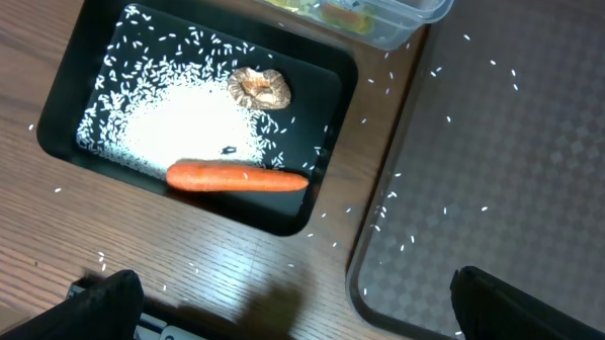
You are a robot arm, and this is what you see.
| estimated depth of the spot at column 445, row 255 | 13.6 in |
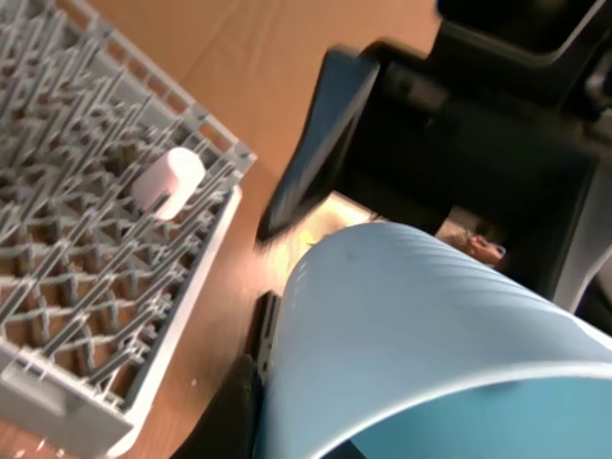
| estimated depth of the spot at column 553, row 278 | 4.9 in |
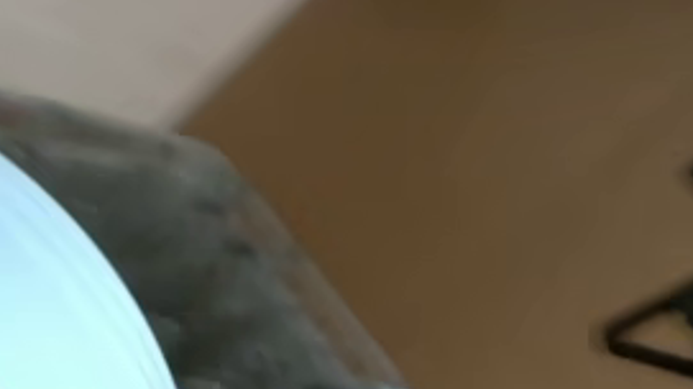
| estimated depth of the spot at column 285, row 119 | 45.7 in |
